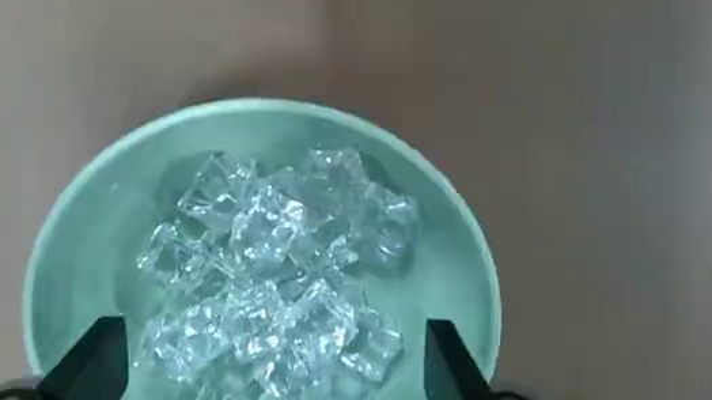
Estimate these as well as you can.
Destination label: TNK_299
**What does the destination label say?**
TNK_299

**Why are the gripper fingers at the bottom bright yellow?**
They aren't yellow; they're black.

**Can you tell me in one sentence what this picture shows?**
A pale green bowl holding a pile of clear, ice-like chunks sits on a brownish surface, with two dark gripper fingers reaching in at the bottom of the view.

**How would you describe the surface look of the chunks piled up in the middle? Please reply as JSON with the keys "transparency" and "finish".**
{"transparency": "clear", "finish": "shiny"}

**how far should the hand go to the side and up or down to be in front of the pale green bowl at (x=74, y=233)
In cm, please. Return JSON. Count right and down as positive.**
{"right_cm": -5.8, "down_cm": -2.9}

